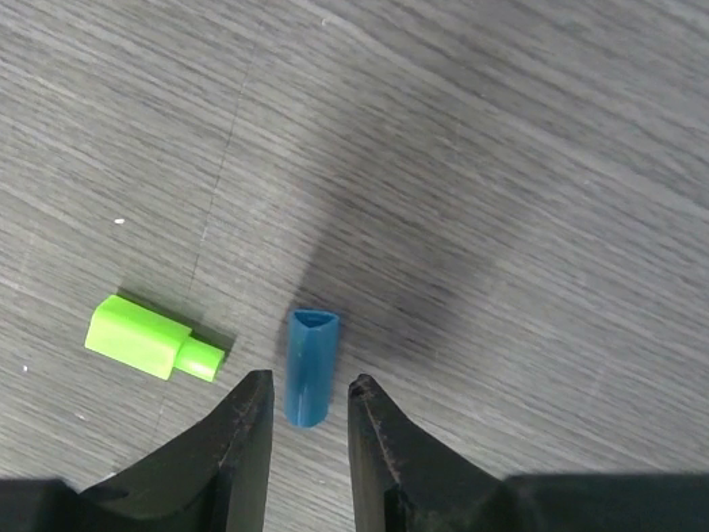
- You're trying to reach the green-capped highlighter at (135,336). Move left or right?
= left
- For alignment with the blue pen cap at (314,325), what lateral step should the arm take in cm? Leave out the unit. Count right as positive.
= 0.2
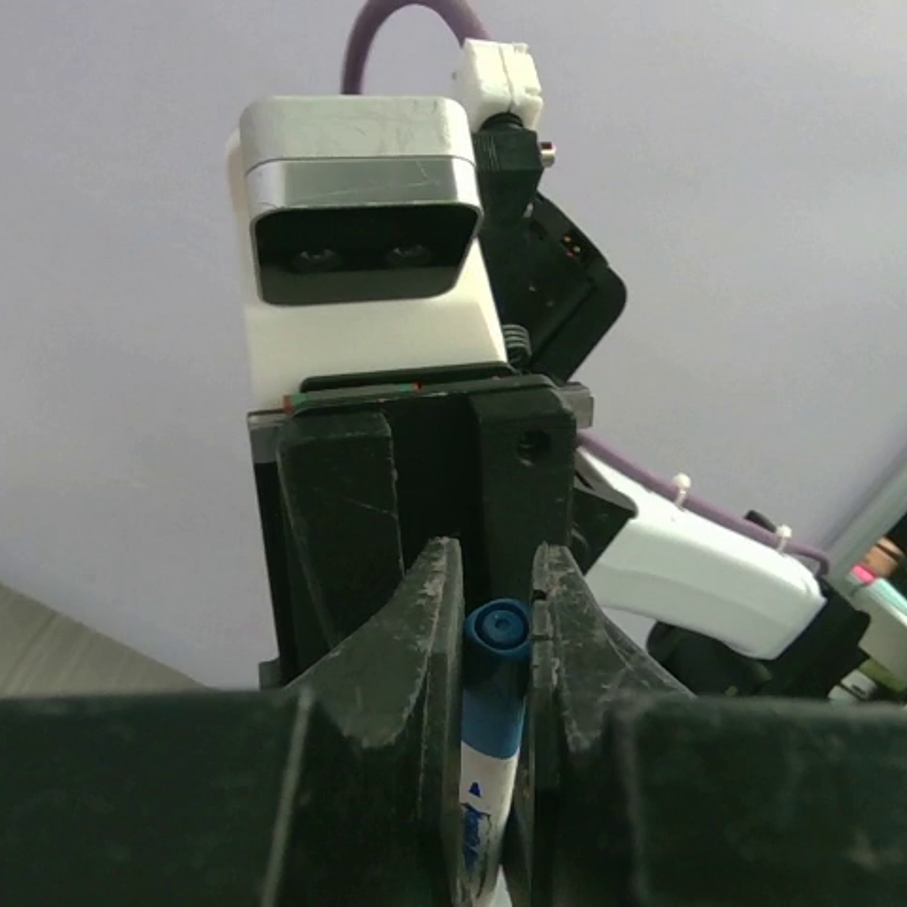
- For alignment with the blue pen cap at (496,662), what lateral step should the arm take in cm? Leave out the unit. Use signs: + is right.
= 0.1
